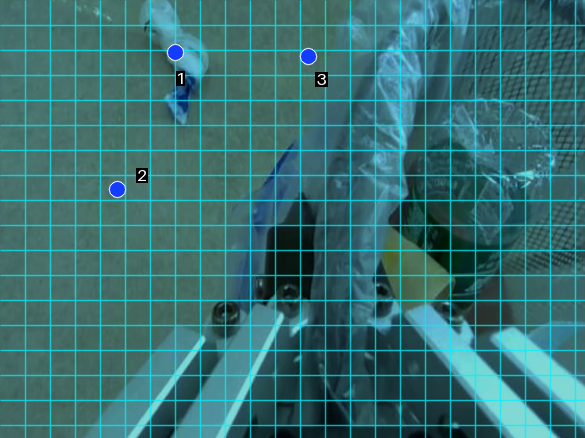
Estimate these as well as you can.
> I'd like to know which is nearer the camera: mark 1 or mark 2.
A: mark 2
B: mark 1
A: mark 2
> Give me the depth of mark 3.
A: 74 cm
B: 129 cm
A: 74 cm
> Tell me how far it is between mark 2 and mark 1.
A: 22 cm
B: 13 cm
A: 22 cm
